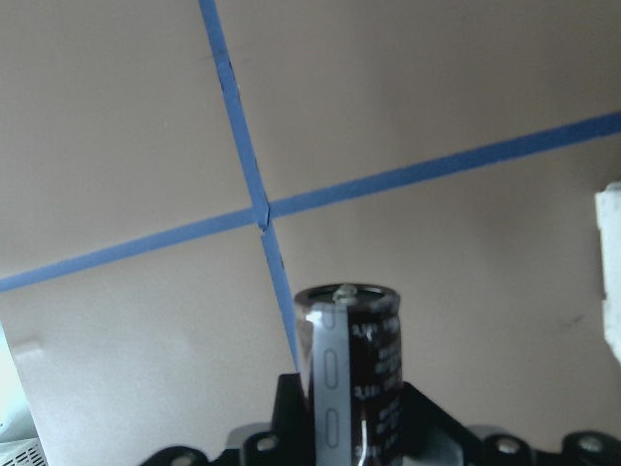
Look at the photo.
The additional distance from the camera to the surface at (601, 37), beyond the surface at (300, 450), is 0.09 m.
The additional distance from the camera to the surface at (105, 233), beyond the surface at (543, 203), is 0.09 m.
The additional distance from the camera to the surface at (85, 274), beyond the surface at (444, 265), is 0.08 m.
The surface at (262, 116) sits 0.27 m from the camera.
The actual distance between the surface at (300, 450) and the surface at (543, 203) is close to 0.17 m.
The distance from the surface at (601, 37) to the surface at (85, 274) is 0.34 m.
